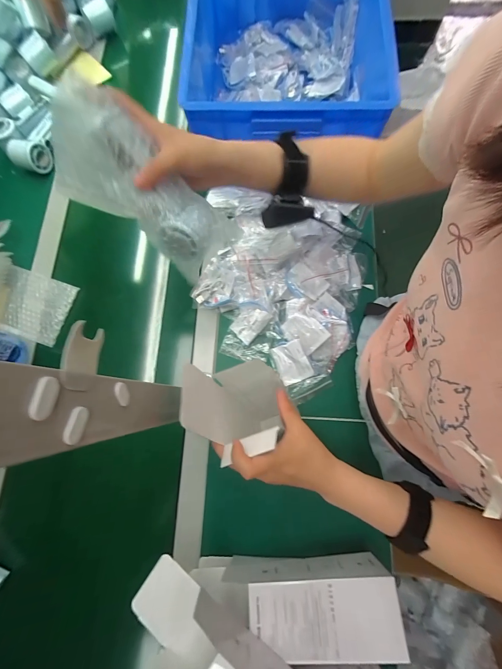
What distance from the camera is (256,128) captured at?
445 mm

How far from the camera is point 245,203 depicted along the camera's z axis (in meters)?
0.500

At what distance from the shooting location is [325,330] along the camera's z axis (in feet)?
1.539

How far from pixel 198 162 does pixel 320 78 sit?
535mm

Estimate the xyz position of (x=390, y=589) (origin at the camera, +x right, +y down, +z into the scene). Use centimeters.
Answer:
(15.1, 27.7, 29.6)

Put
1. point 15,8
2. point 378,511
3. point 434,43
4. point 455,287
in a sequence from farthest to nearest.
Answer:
point 434,43, point 15,8, point 378,511, point 455,287

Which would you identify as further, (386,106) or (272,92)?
(272,92)

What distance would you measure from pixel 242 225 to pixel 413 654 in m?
1.297

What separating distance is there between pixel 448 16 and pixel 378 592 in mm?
2984

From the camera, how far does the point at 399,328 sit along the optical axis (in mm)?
315

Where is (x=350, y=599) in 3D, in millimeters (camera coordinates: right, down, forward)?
(108, 288, 297)

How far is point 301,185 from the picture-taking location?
1.117 ft

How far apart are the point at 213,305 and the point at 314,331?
19.0 cm

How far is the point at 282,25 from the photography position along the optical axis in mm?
643

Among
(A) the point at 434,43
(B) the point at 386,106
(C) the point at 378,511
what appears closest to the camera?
(C) the point at 378,511

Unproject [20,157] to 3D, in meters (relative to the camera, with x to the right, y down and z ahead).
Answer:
(-0.473, -0.364, 0.560)

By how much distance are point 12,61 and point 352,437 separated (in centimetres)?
100.9

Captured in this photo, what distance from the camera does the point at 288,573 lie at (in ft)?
1.060

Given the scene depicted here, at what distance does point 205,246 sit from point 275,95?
54.7cm

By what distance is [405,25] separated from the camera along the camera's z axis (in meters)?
1.747

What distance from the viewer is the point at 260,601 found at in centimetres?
30.1

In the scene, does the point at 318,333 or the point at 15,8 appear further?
the point at 15,8

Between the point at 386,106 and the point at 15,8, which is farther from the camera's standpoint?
the point at 15,8
